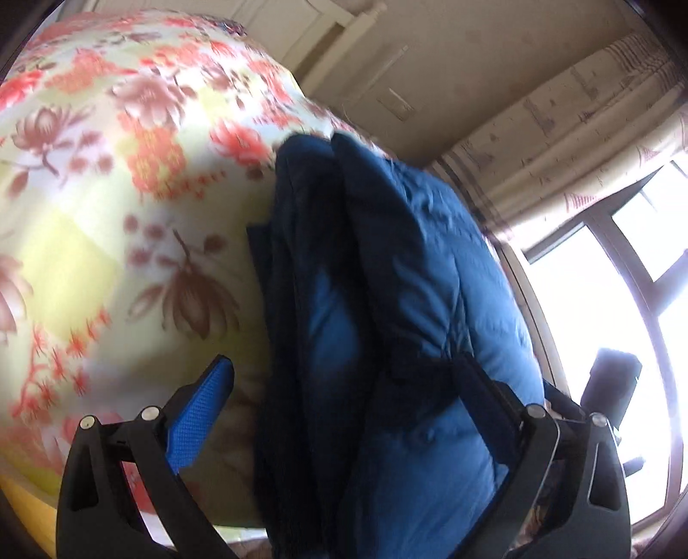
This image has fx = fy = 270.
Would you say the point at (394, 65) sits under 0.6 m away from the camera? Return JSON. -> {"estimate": false}
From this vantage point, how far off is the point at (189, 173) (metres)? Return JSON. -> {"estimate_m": 0.180}
